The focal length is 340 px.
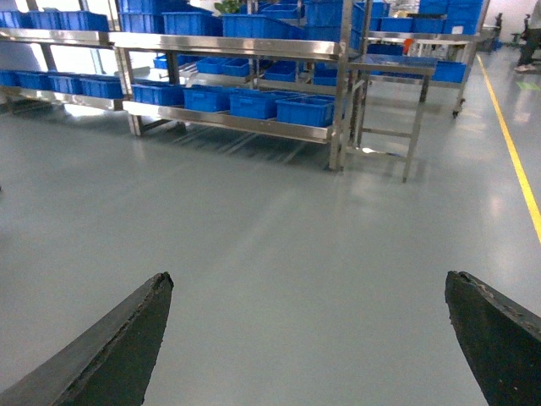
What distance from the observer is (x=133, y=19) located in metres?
2.552

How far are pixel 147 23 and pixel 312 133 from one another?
58.62 inches

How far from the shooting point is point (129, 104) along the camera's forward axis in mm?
2920

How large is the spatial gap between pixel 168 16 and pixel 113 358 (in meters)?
2.847

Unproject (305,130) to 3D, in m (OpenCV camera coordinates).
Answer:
(0.205, -0.562, 2.384)

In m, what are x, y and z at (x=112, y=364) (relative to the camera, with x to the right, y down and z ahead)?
(-0.034, 0.032, 0.070)

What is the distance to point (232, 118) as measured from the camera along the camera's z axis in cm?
258.2

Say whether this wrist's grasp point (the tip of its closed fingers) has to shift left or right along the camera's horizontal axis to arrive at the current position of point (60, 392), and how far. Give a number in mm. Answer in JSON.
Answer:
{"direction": "left", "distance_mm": 46}

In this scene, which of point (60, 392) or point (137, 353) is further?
point (137, 353)

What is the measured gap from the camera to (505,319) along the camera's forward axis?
0.078 meters

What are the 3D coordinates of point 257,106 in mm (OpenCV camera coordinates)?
(-140, -770, 2520)

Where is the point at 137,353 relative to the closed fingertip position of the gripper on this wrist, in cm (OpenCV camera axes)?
(-4.2, 1.1, -2.1)

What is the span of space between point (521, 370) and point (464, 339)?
18mm

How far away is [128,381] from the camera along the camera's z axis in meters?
0.077

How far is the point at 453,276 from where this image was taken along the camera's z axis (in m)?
0.104

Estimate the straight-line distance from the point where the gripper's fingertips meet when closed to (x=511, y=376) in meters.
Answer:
0.053

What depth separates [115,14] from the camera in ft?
8.839

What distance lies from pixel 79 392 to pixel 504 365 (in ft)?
0.293

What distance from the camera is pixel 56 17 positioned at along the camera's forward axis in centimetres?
281.5

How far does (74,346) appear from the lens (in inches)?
2.72

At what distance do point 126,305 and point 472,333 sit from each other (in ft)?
0.288
